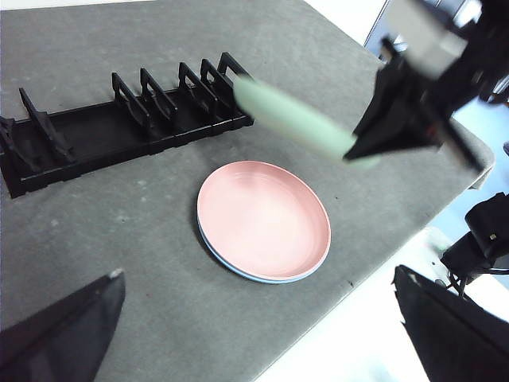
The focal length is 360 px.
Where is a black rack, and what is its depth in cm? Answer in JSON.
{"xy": [104, 135], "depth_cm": 55.6}
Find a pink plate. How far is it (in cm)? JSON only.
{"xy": [262, 219], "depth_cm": 54.3}
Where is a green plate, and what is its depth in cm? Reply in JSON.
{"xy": [294, 119], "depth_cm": 45.4}
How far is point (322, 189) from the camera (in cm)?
63.5
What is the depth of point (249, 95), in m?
0.475
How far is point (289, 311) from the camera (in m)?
0.470
